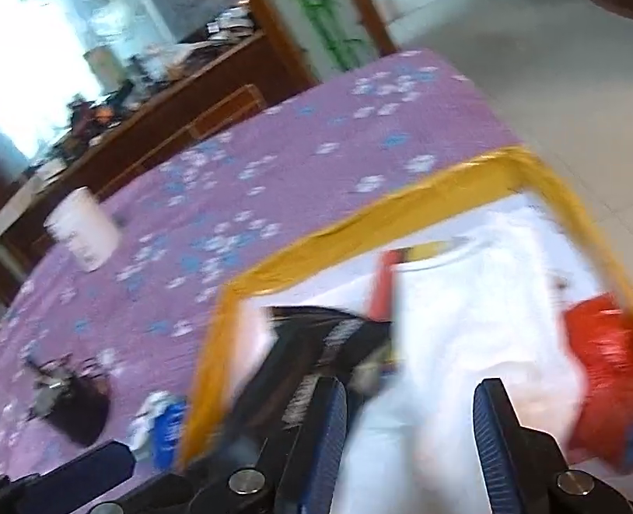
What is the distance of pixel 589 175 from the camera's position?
137.1cm

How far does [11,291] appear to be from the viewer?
171.5cm

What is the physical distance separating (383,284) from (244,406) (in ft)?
0.37

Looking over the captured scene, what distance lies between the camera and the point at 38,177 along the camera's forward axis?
4.622 feet

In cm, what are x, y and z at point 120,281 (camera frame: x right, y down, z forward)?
(-26.7, 3.1, 60.7)

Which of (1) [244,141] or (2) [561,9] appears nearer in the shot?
(1) [244,141]

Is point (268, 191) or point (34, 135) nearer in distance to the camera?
point (268, 191)

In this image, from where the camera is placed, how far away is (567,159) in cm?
148.5

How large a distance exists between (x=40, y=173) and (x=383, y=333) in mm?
1514

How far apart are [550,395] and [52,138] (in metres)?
1.82

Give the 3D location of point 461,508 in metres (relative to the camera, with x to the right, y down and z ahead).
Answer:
(0.047, 0.087, 0.142)

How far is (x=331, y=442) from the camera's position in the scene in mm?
101

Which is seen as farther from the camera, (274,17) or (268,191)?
(274,17)

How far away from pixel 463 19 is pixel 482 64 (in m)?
1.07

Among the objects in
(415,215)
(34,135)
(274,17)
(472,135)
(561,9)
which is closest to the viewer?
(415,215)

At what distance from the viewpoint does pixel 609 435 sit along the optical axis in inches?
5.08

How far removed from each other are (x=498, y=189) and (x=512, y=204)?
0.01 metres

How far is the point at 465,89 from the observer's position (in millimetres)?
486

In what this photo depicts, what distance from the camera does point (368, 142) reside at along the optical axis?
49.9 cm

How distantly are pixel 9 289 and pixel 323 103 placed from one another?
5.596 ft

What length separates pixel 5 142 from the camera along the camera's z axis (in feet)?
5.08

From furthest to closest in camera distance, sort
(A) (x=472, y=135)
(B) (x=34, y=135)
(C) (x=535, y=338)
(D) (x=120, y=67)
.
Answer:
1. (B) (x=34, y=135)
2. (D) (x=120, y=67)
3. (A) (x=472, y=135)
4. (C) (x=535, y=338)

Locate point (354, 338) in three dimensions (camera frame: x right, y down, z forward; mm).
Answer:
(18, 39, 225)
